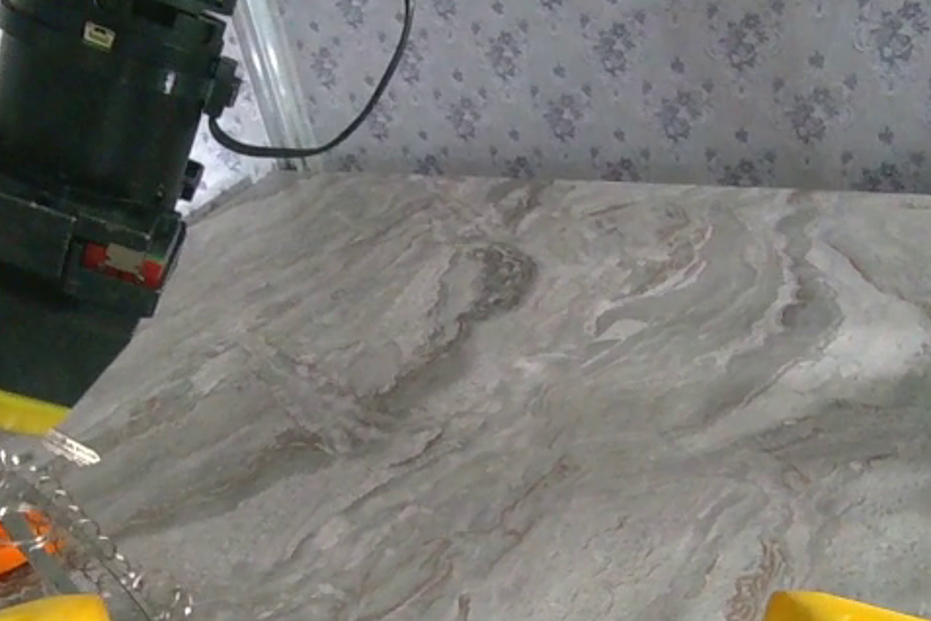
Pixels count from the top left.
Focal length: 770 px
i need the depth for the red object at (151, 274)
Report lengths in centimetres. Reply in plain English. Maybe 20.6 centimeters.
